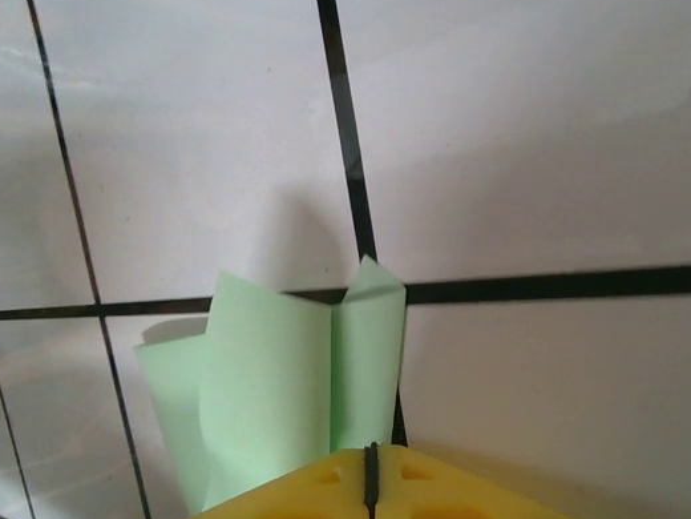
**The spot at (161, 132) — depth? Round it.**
about 12 centimetres

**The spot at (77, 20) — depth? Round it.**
about 14 centimetres

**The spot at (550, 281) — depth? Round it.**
about 7 centimetres

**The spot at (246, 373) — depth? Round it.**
about 12 centimetres

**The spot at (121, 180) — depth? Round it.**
about 14 centimetres

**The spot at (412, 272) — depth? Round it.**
about 9 centimetres

